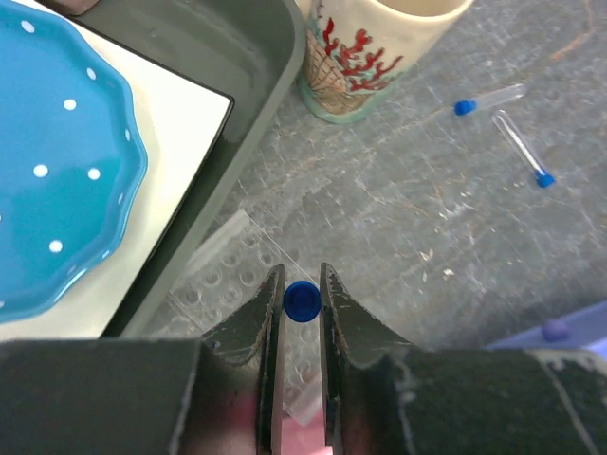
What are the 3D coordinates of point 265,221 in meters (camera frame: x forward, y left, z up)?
(0.298, 0.035, 0.006)

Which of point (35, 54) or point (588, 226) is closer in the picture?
point (35, 54)

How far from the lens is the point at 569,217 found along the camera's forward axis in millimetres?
361

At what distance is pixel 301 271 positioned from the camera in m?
0.295

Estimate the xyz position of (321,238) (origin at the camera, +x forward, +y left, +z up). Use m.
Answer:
(0.304, -0.010, -0.008)

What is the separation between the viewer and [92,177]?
22.8cm

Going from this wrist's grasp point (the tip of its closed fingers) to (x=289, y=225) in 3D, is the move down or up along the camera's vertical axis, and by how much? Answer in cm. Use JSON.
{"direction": "up", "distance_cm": 2.2}

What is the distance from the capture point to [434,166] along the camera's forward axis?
0.341 m

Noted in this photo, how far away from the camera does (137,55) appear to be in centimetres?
26.4

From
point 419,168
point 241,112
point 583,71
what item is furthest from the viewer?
point 583,71

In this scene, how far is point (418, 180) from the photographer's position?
33.5 centimetres

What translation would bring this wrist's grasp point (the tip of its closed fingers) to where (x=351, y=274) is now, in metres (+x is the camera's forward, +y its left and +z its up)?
(0.154, -0.036, -0.018)

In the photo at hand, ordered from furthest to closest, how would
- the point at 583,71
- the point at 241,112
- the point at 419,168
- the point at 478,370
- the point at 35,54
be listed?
the point at 583,71
the point at 419,168
the point at 241,112
the point at 35,54
the point at 478,370

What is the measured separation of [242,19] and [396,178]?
0.187m

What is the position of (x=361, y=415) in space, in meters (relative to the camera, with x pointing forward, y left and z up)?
(0.051, -0.007, -0.026)

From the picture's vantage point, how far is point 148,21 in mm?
305

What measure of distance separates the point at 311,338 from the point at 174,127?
0.183 metres

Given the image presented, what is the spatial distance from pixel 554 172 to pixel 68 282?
0.423 meters

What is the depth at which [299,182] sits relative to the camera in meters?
0.310

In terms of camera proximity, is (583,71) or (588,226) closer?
(588,226)

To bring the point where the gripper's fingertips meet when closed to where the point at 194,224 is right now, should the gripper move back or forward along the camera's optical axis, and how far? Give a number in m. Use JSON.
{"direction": "forward", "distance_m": 0.073}

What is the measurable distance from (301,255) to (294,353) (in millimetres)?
75

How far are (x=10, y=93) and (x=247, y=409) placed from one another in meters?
0.263

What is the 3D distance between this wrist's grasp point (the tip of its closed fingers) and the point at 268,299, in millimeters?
44

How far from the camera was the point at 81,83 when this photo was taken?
0.758 ft

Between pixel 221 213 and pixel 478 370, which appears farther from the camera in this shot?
pixel 221 213

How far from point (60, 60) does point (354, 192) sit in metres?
0.226
